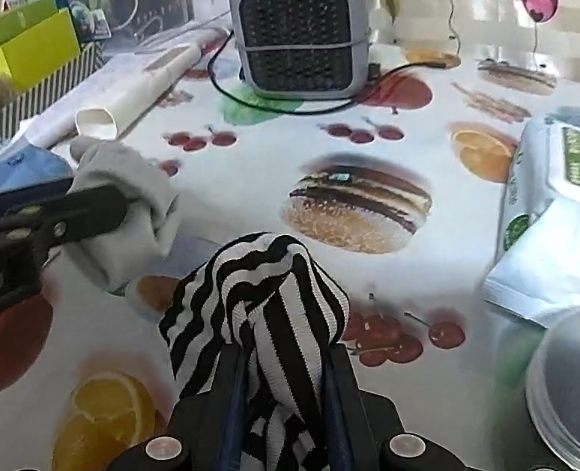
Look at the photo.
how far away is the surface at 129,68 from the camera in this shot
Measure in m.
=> Around 0.58 meters
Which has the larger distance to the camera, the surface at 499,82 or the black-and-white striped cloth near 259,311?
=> The surface at 499,82
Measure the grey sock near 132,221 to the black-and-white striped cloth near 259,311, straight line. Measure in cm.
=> Around 10 centimeters
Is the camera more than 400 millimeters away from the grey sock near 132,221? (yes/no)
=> No
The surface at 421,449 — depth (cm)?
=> Around 8 centimeters
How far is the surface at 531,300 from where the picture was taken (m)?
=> Around 0.19 meters
